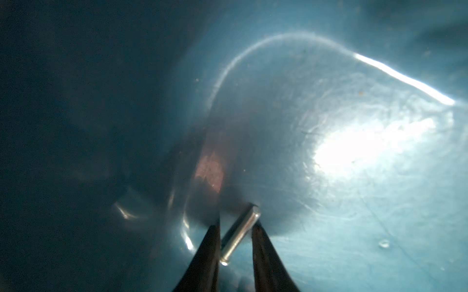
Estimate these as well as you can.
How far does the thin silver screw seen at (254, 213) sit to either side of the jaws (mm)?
right: 11
